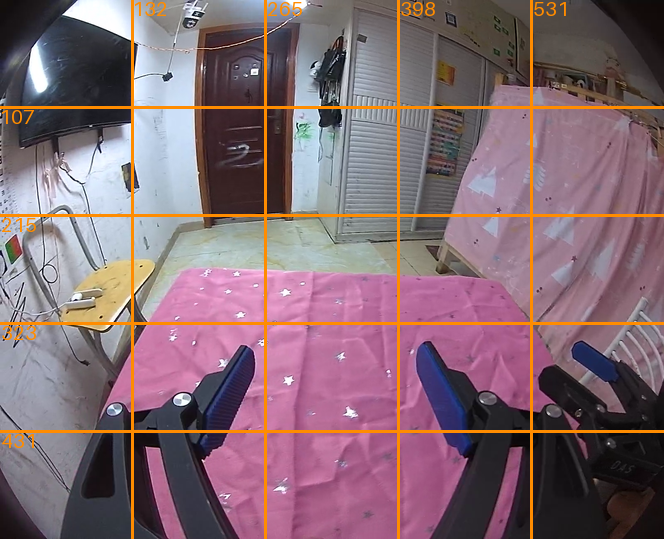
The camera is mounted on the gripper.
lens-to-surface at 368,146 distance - 172 cm
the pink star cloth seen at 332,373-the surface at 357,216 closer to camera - The pink star cloth seen at 332,373
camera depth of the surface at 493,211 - 130 cm
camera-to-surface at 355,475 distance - 17 cm
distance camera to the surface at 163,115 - 150 cm
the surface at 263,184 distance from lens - 229 cm
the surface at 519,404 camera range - 21 cm
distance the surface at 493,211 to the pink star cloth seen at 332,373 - 153 cm
